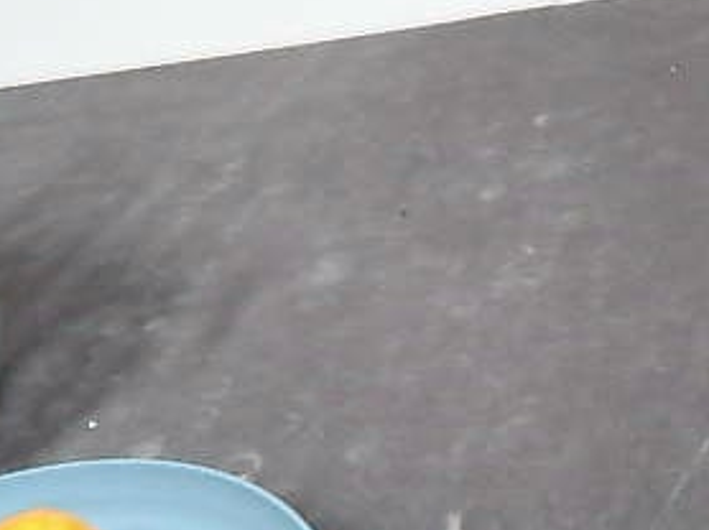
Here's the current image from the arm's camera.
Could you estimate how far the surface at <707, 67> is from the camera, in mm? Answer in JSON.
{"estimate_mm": 594}
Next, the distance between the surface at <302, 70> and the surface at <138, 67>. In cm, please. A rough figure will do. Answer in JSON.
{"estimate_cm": 15}
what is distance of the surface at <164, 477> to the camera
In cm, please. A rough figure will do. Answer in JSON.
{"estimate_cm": 34}
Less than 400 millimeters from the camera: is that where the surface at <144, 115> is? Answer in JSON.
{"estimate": false}
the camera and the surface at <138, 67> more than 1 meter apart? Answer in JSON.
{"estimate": false}
